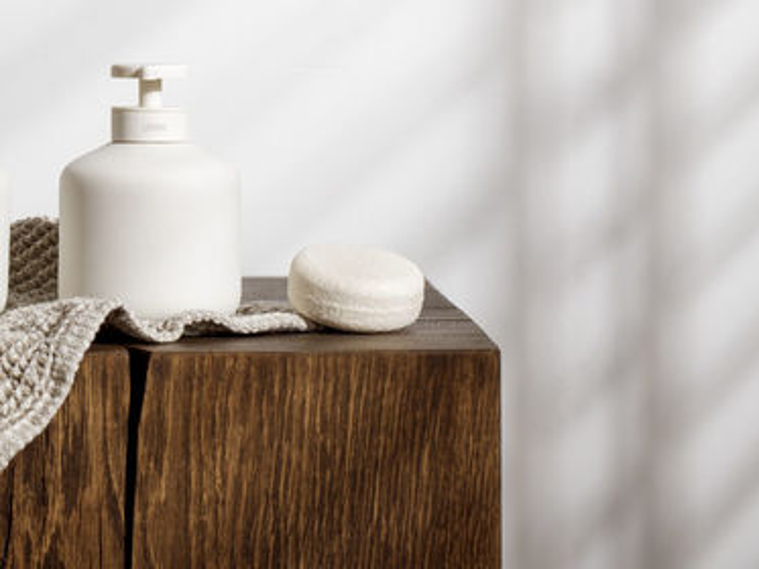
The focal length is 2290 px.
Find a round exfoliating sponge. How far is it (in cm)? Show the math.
Pixel: (355, 287)
Edge pixels: (287, 279), (422, 297)
Size in the image = sqrt((422 - 287)**2 + (297 - 279)**2) = 136 px
True size ~ 8.1 cm
Depth = focal length * true size / size in the image = 2290 * 8.1 / 136 = 136.4 cm
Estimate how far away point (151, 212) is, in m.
1.334
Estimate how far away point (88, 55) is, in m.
1.803
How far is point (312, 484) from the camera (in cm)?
128.7
